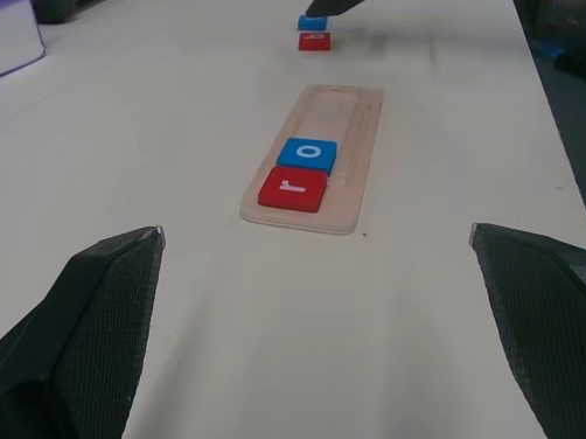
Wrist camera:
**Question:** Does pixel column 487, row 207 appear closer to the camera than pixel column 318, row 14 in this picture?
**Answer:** yes

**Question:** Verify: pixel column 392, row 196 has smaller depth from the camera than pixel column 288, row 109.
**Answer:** yes

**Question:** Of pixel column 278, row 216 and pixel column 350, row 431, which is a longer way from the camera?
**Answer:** pixel column 278, row 216

